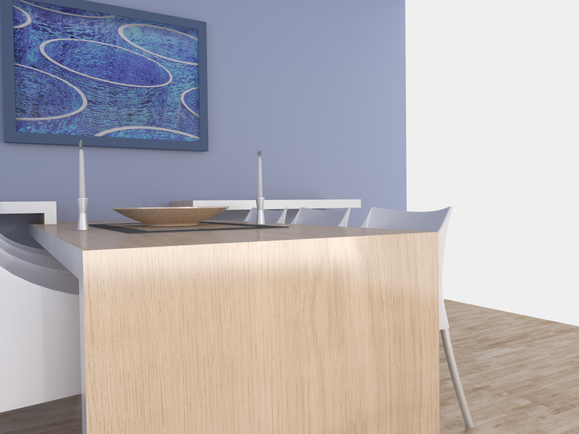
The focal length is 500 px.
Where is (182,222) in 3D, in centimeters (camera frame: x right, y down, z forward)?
(-44, 2, 208)

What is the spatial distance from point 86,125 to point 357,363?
2.49 m

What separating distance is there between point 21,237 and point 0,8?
4.46 ft

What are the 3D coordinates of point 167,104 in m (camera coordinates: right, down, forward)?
(-0.83, -0.76, 3.39)

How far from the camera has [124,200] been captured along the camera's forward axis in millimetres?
3323

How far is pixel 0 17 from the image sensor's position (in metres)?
2.95

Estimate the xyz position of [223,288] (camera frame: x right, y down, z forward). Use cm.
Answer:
(-15, 17, 117)

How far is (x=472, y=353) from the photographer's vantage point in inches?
105

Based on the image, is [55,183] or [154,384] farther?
[55,183]

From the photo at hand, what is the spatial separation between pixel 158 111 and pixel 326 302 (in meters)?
2.45

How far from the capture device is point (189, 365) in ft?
3.71

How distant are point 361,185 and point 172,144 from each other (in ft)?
5.52

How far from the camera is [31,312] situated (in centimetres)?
111

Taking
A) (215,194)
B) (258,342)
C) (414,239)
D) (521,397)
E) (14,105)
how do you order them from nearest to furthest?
(258,342)
(414,239)
(521,397)
(14,105)
(215,194)

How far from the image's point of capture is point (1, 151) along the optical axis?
117 inches

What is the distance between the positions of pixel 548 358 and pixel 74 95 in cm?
308

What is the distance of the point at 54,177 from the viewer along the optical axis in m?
3.11

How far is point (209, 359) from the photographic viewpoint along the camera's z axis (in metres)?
1.15

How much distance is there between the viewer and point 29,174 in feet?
9.98

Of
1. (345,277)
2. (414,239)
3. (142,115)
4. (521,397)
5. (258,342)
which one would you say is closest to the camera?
(258,342)

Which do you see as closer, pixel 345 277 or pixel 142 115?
pixel 345 277

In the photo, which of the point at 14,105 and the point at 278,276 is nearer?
the point at 278,276

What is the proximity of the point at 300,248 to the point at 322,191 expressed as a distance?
2.86 metres
